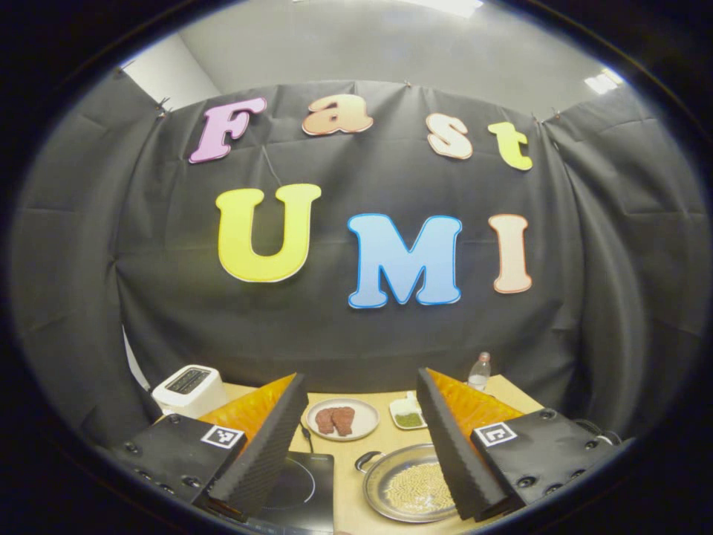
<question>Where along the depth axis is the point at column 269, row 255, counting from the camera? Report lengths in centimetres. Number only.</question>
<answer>73.0</answer>
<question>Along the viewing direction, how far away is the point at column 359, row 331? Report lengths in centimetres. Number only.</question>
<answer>75.3</answer>
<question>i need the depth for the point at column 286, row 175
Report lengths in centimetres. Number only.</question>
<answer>72.6</answer>
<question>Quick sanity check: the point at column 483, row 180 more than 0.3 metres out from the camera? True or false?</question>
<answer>true</answer>
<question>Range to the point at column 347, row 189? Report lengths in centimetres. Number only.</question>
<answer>73.9</answer>
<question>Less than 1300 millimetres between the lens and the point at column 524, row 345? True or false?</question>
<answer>true</answer>
